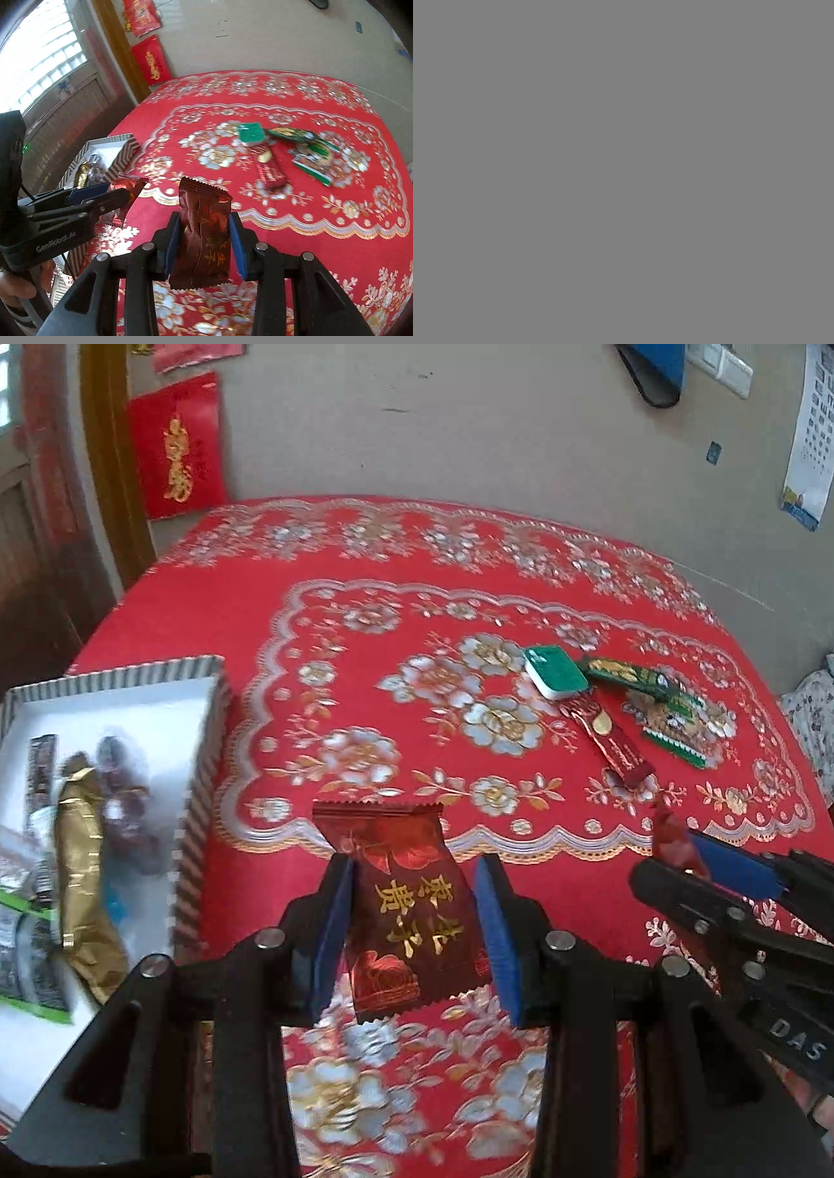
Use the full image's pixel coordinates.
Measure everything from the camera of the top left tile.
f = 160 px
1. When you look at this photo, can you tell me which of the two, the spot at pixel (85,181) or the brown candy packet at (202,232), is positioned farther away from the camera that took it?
the spot at pixel (85,181)
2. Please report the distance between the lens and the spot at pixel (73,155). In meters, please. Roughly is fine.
roughly 0.50 m
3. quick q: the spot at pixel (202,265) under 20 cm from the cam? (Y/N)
Y
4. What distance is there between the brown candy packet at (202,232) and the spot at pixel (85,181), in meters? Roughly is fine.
roughly 0.28 m
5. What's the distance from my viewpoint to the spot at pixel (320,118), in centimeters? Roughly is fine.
roughly 26 cm
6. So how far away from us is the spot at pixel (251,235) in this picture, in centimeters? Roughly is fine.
roughly 9 cm
